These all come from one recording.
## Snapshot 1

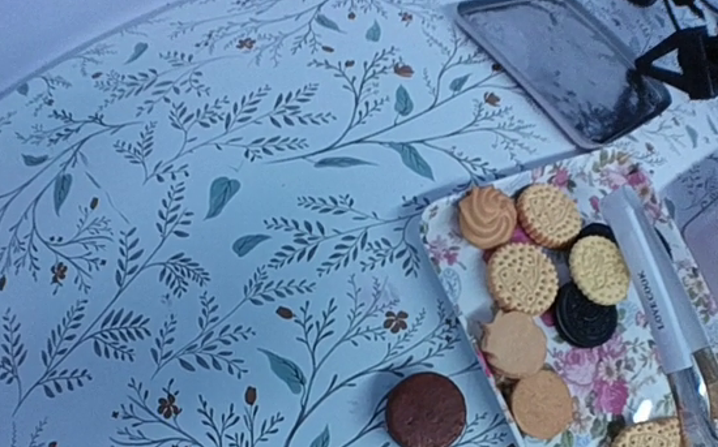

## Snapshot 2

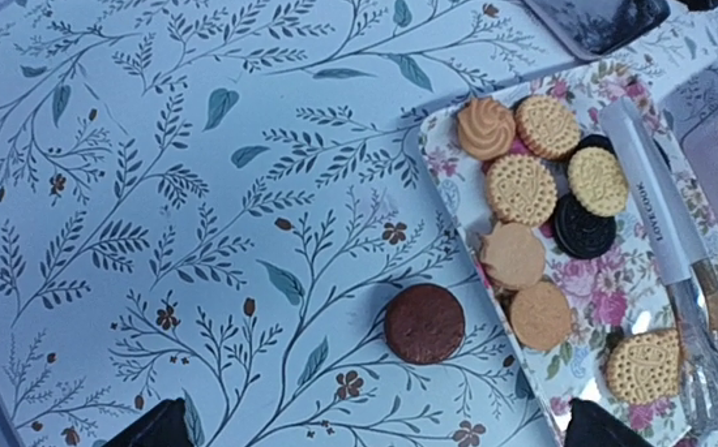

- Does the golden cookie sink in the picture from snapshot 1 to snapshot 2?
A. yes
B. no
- B
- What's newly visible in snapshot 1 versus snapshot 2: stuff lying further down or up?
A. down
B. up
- B
